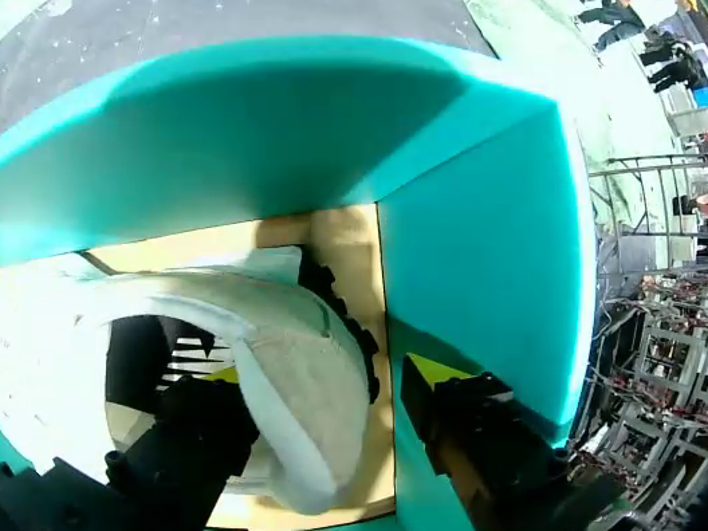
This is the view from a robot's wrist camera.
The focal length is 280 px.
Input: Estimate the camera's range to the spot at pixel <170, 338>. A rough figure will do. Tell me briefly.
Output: Close to 4 in.
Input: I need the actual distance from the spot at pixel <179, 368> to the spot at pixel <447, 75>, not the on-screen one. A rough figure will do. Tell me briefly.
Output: approx 6 in
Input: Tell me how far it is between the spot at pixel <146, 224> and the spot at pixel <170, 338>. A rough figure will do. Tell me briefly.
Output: I'd say 2 in.
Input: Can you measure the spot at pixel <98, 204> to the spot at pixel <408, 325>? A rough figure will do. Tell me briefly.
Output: It comes to 6 in.
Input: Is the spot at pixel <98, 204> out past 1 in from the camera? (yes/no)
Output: yes
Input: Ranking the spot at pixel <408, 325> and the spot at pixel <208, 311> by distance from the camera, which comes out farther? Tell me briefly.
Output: I'd go with the spot at pixel <408, 325>.
